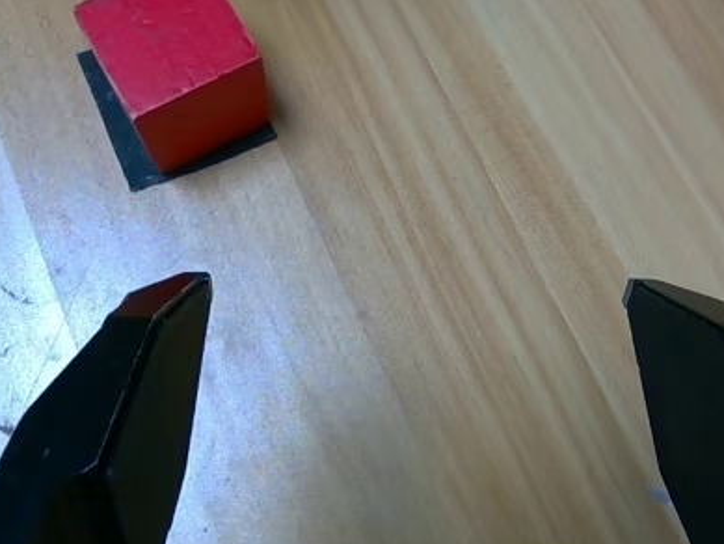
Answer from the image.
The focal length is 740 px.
Prompt: Estimate the distance between the camera and the red block near (172, 58). In m, please. Use a full sentence.
Response: From the lens, the red block near (172, 58) is about 0.200 meters away.

Prompt: Estimate the distance between the camera and the point at (548, 88). In m, please. Use a full sentence.
Response: From the lens, the point at (548, 88) is about 0.247 meters away.

Prompt: Estimate the distance between the camera and the point at (646, 481). In m, please. Use a full sentence.
Response: From the lens, the point at (646, 481) is about 0.212 meters away.

Prompt: Estimate the distance between the camera and the point at (609, 133). In m, please. Use a full sentence.
Response: From the lens, the point at (609, 133) is about 0.244 meters away.

Prompt: Estimate the distance between the camera and the point at (542, 340). In m, please. Use a full sentence.
Response: From the lens, the point at (542, 340) is about 0.223 meters away.

